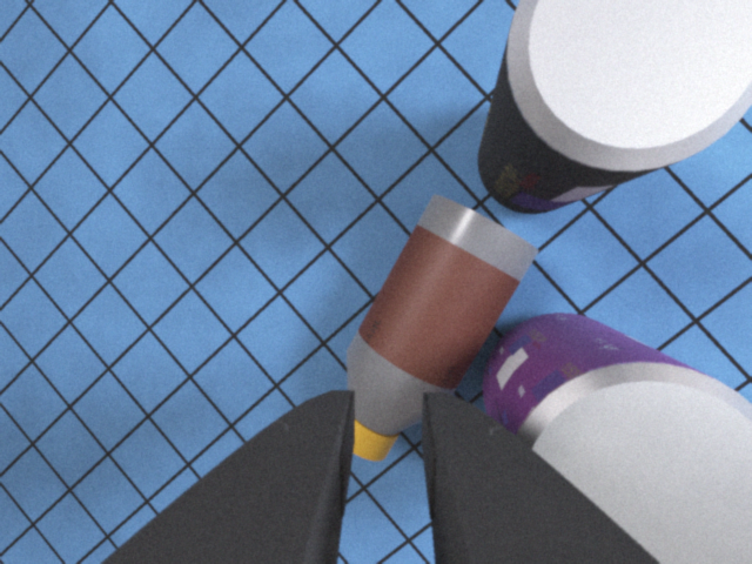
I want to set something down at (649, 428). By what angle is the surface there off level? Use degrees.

0

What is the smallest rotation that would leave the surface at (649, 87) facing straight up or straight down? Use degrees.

0

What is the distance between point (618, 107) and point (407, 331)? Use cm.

12

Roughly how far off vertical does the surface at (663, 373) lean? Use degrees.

45

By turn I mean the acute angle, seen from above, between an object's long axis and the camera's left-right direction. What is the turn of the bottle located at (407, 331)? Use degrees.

61

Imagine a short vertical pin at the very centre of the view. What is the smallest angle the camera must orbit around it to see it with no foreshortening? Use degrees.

80

